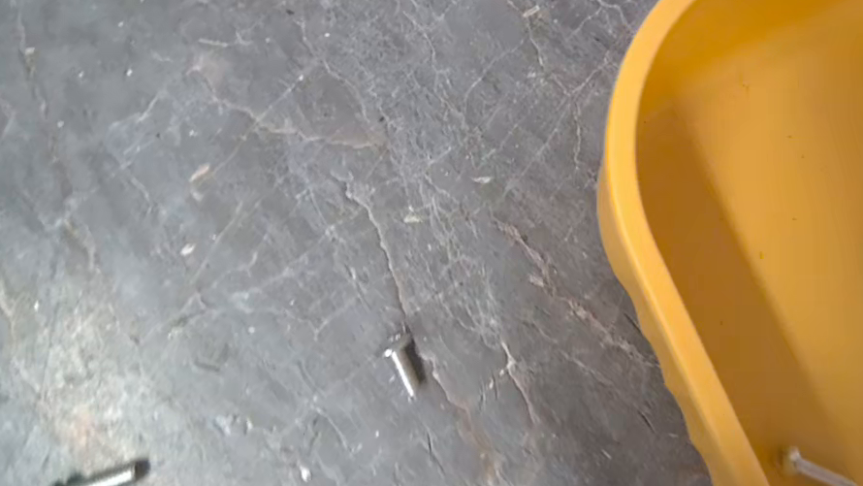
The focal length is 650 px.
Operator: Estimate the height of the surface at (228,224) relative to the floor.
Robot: 0.0 in
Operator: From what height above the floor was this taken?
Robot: 7.8 in
